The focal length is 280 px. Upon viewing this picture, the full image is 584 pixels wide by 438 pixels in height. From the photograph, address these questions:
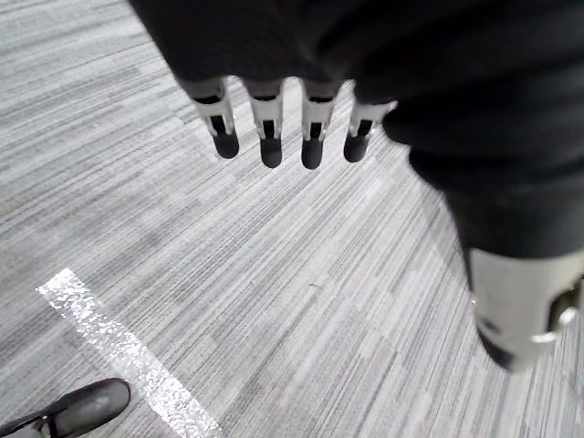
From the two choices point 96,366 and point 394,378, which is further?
point 394,378

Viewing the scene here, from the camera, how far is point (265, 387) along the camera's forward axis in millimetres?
559

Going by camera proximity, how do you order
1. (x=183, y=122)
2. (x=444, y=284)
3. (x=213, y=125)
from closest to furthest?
(x=213, y=125) < (x=183, y=122) < (x=444, y=284)

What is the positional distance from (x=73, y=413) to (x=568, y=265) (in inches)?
24.18

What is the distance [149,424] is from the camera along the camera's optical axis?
0.468 meters

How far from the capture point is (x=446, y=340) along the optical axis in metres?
0.825

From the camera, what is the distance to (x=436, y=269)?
906 mm

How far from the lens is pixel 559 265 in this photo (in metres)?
0.063

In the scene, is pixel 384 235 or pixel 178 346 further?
pixel 384 235

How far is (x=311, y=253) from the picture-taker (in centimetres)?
70.8

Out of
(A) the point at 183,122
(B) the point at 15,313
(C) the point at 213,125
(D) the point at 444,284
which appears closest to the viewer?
(C) the point at 213,125

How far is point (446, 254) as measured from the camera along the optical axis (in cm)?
95.7

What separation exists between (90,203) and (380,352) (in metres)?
0.734

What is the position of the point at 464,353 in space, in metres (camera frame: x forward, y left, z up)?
(0.841, -0.501, -0.387)

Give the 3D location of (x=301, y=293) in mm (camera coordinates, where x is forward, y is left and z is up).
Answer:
(659, -4, -160)

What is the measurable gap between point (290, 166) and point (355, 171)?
0.237 m

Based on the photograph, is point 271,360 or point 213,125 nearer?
point 213,125

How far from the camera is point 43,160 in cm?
51.4

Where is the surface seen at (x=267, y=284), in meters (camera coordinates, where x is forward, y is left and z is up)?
(0.628, 0.074, -0.131)

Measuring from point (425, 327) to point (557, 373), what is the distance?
692 mm

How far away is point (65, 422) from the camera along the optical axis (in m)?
0.415

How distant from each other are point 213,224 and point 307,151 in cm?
49.0
